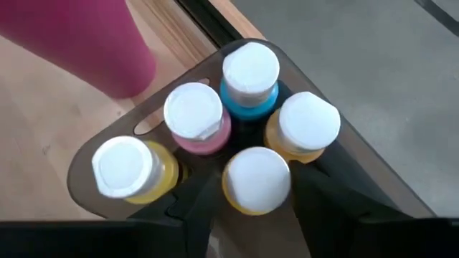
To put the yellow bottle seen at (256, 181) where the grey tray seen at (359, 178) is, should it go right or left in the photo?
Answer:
Right
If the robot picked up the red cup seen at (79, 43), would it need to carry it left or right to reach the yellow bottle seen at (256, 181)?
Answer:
Right
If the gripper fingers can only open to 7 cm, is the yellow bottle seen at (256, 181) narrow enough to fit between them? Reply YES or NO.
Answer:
YES
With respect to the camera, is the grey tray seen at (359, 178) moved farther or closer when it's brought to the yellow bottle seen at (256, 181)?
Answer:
Closer
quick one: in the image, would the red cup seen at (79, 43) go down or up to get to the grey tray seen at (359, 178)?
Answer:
Down
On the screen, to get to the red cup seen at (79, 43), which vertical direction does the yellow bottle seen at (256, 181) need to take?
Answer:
Up
